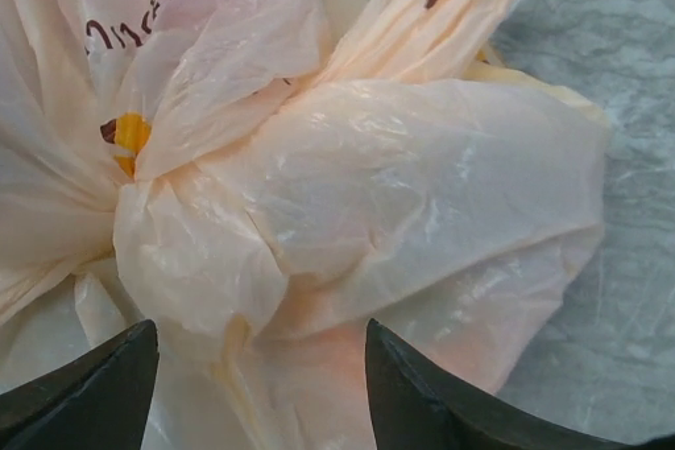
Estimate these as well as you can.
**Question:** Which vertical rule-of-thirds line is the knot farther from: left or right?
**Answer:** right

**Question:** Where would the knot land, bottom or top, once the image is given a quarter-turn clockwise?
**Answer:** top

